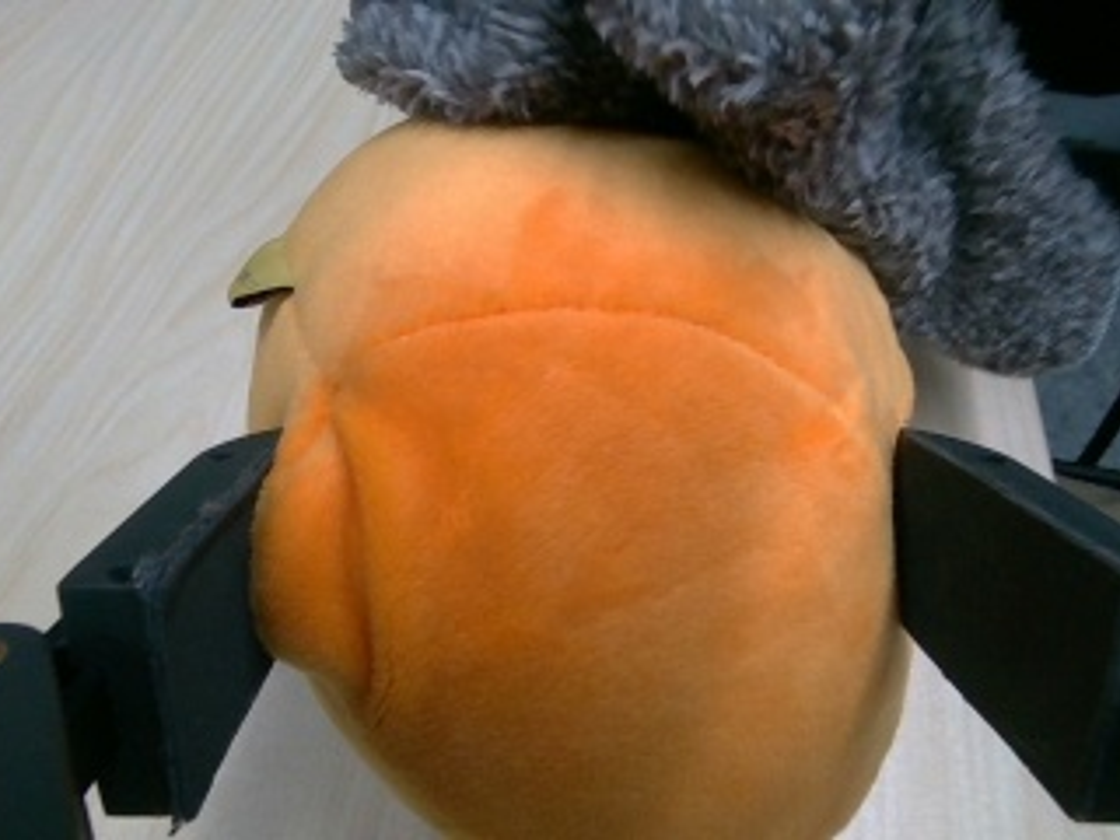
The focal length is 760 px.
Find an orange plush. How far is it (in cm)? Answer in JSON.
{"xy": [582, 379], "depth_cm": 7.5}
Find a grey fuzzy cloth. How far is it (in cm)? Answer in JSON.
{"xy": [862, 99], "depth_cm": 9.8}
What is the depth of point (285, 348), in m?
0.093
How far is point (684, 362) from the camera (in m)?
0.076
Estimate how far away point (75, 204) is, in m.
0.278
